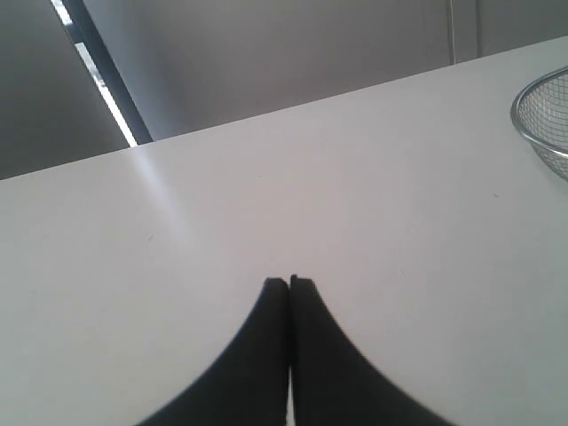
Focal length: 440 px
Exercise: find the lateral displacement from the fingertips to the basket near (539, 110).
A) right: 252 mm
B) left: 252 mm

A)

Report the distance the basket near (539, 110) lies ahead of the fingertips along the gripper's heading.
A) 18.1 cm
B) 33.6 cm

B)

